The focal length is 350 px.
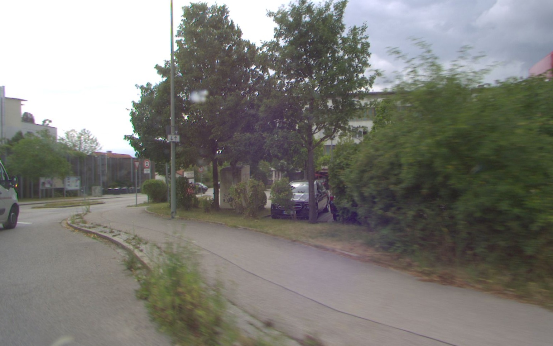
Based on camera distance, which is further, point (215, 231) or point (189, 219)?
point (189, 219)

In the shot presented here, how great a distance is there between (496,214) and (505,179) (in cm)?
50

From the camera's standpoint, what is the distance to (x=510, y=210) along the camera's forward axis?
3.82 metres

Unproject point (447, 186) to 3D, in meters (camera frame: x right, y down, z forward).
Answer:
(2.46, 0.19, 5.02)

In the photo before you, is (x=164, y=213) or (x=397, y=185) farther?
(x=164, y=213)

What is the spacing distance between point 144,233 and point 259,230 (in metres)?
2.97

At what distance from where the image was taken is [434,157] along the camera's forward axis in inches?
174

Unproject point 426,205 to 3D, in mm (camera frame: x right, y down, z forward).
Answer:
(2223, 471, 5177)

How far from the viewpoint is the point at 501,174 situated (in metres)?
4.00

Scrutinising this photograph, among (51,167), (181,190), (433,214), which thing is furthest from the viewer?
(51,167)

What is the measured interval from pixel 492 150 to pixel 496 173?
15.7 inches

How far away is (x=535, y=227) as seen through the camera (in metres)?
4.15

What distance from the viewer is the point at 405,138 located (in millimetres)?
4992

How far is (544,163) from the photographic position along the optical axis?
3821 millimetres

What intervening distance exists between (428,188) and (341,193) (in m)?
5.13

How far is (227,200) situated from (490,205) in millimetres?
14351

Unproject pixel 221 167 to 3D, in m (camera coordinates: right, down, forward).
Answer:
(-2.86, -0.27, 18.25)

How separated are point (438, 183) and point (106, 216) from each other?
12610 millimetres

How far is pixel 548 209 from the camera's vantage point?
3866 millimetres

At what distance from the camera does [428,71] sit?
14.2 ft

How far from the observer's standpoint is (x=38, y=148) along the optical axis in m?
35.7

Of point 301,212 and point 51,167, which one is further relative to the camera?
point 51,167

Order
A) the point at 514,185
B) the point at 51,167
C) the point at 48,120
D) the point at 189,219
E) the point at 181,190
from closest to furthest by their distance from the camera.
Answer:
the point at 514,185 < the point at 189,219 < the point at 181,190 < the point at 51,167 < the point at 48,120
